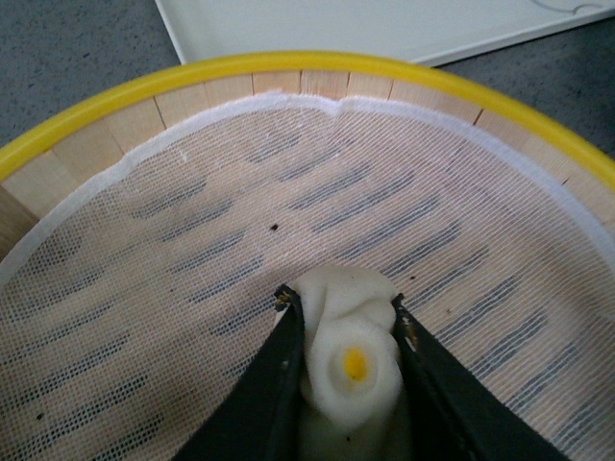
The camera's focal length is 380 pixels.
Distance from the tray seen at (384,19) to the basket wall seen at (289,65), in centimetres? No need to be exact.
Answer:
roughly 16 cm
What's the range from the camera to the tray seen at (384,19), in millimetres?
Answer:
roughly 255 mm
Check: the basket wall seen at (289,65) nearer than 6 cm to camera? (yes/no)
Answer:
no
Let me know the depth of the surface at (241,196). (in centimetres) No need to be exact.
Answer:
roughly 15 cm
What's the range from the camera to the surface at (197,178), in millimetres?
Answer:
roughly 145 mm
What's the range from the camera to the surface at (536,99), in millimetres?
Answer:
roughly 222 mm
